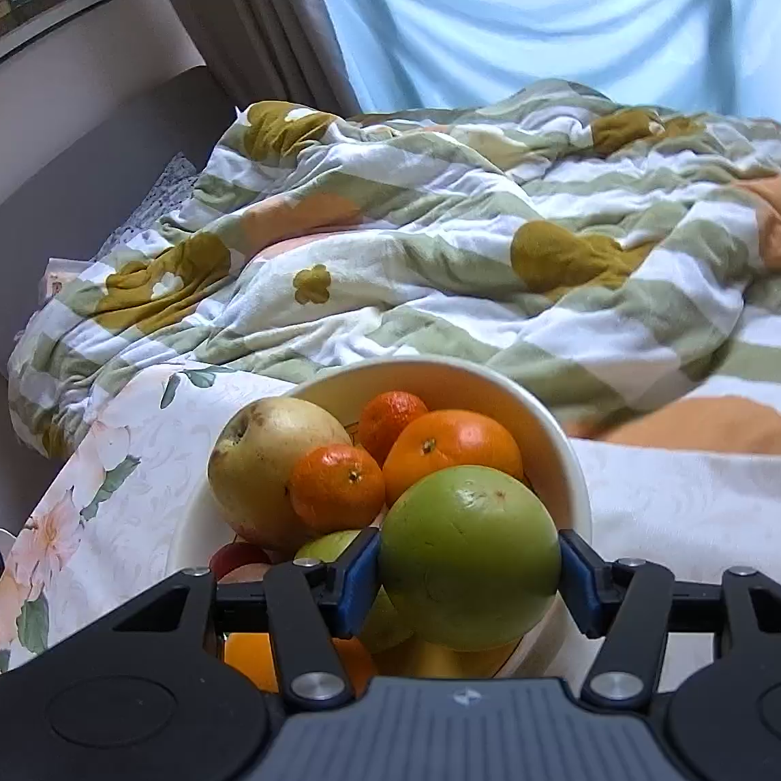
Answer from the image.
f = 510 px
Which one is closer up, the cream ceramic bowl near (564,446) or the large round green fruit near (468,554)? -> The large round green fruit.
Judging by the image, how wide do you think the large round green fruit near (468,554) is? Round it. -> Around 4 cm.
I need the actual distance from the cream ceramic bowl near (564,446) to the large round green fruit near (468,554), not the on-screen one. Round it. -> Around 10 cm.
